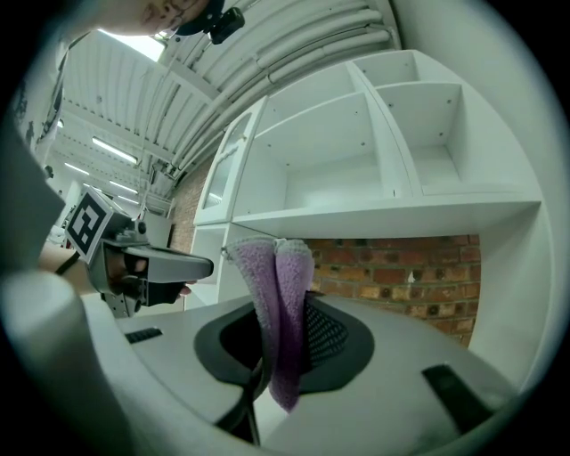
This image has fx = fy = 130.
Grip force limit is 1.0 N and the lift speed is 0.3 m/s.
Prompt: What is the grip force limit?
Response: The grip force limit is 1.0 N.

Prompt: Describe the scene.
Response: A fisheye view shows a fuzzy purple cloth at the gripper, in front of a white shelving unit with a brick wall behind it. To the left, a hand holds a grey device with a black-and-white square marker. Overhead is a white ceiling with pipes and strip lights.

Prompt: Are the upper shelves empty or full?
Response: Mostly empty

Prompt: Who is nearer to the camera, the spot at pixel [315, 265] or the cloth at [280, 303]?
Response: The cloth at [280, 303]

